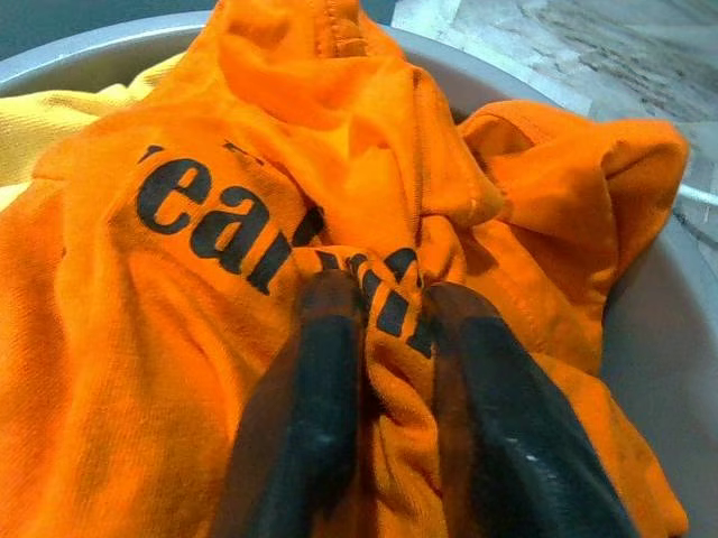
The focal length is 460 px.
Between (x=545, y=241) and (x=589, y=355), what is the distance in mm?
43

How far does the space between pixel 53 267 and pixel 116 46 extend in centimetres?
12.1

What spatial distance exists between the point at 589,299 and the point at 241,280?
0.439ft

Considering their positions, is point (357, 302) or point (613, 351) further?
point (613, 351)

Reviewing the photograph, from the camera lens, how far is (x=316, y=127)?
0.416ft

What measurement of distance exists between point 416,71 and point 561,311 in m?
0.09

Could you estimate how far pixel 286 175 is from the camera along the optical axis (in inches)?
4.59

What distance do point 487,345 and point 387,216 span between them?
1.75 inches

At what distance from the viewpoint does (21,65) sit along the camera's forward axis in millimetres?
163

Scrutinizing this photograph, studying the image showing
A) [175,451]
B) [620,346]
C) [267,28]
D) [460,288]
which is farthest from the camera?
[620,346]

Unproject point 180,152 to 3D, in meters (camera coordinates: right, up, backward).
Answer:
(-0.042, 0.027, -0.103)

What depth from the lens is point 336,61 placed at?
13.1cm

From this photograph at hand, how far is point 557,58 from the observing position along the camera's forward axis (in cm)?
100.6

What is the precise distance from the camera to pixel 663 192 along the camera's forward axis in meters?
0.15

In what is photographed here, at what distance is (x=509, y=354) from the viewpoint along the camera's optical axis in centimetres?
7.2

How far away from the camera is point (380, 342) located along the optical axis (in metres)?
0.09

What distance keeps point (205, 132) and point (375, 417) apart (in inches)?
3.20

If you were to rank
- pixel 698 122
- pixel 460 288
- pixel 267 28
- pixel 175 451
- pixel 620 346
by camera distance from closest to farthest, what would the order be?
pixel 175 451, pixel 460 288, pixel 267 28, pixel 620 346, pixel 698 122

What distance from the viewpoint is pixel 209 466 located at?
2.98 inches

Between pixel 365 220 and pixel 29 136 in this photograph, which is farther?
pixel 29 136

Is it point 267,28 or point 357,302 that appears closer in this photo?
point 357,302

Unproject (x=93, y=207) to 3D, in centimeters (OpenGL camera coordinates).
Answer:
(-5.8, 1.4, -9.6)

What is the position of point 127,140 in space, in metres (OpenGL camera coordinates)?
(-0.058, 0.032, -0.109)
